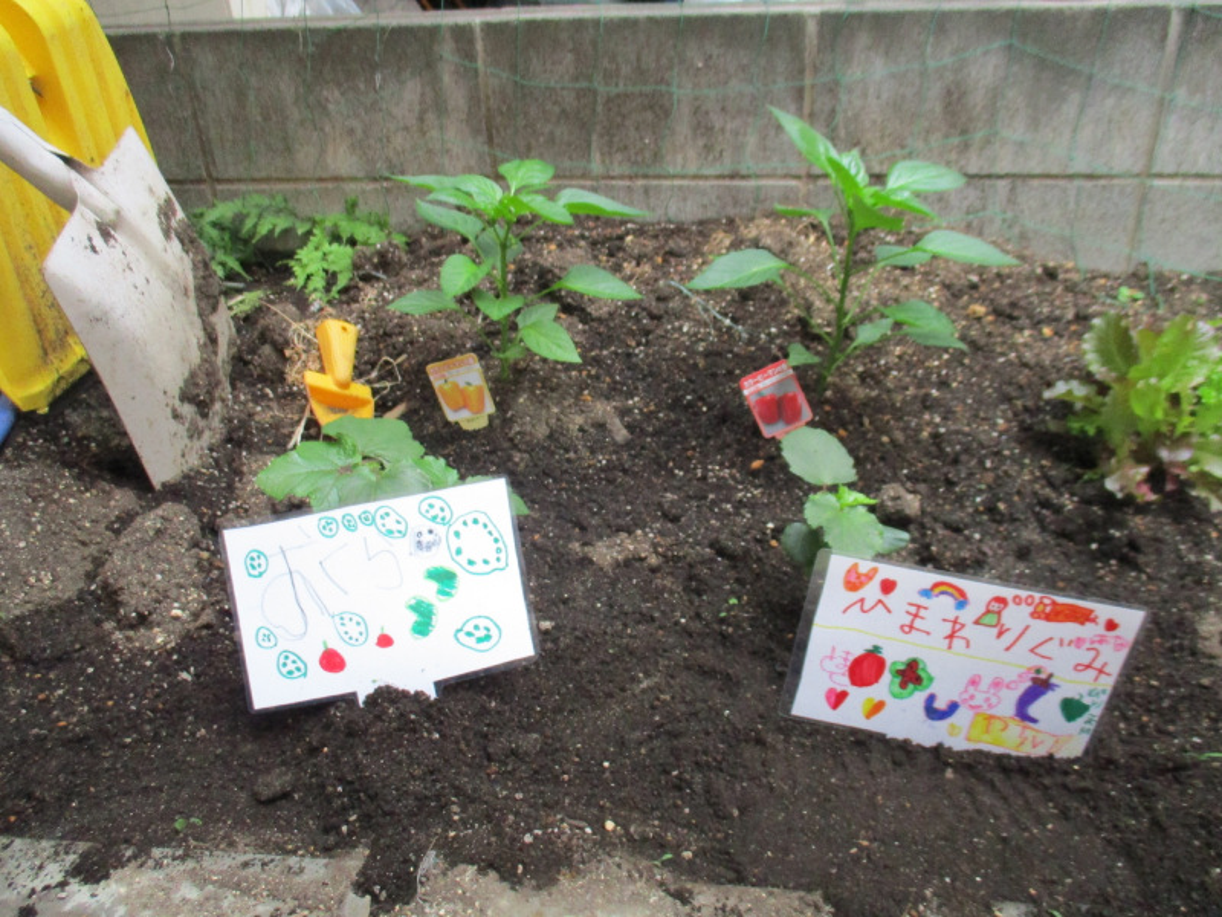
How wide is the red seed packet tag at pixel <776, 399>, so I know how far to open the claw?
5 centimeters
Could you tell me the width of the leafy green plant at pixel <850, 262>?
23 centimeters
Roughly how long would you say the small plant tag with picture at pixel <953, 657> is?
21 centimeters
